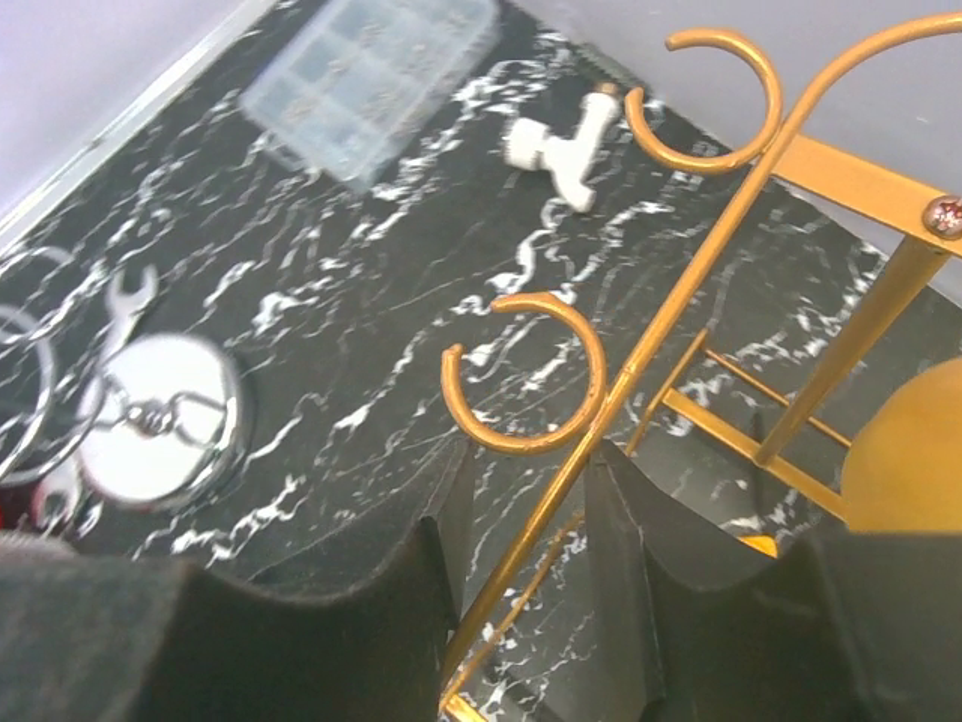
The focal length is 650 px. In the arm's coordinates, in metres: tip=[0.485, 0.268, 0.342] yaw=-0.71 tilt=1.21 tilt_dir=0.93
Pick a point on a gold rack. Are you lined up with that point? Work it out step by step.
Gold rack: pixel (950, 226)
Spot straight below the gripper: (599, 543)
Gap right in the picture ≈ 0.095 m
Gap up in the picture ≈ 0.037 m
Picture right, in the arm's axes = (cos(yaw), sin(yaw)) = (cos(-0.71), sin(-0.71)) = (0.758, -0.652)
Picture up, in the arm's axes = (-sin(yaw), cos(yaw)) = (0.652, 0.758)
Move = gap right · picture right + gap up · picture up = 0.095 · (0.758, -0.652) + 0.037 · (0.652, 0.758) = (0.096, -0.034) m
Goal = tip + move = (0.485, 0.268) + (0.096, -0.034) = (0.581, 0.234) m
Length of the move = √(0.096² + (-0.034)²) = 0.102 m
Lined up (within 0.02 m)? 0.102 ≥ 0.02, so no
